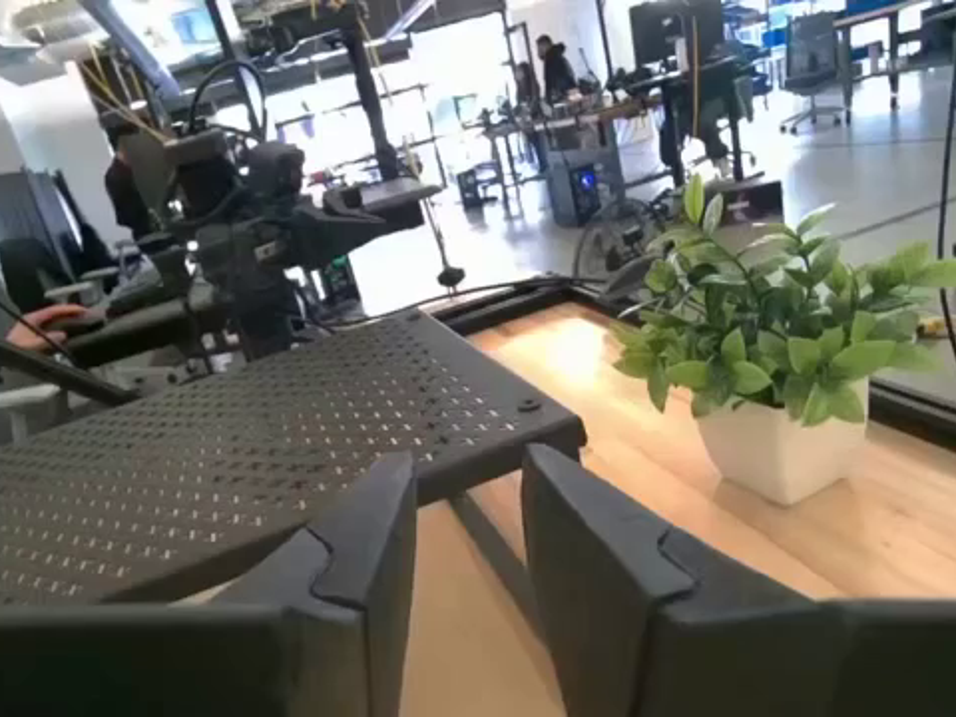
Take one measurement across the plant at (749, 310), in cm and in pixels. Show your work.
True size ≈ 13.2 cm
Edges: (649, 272), (906, 370)
Size in pixels = sqrt((906 - 649)^2 + (370 - 272)^2) = 275 px
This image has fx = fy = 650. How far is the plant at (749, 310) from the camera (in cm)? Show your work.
Depth = focal length * true size / size in pixels = 650 * 13.2 / 275 = 31.2 cm
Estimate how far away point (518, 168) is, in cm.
457.0
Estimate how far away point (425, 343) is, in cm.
35.0
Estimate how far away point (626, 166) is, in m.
4.299
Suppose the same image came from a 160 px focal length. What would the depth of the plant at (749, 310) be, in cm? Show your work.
Depth = focal length * true size / size in pixels = 160 * 13.2 / 275 = 7.7 cm
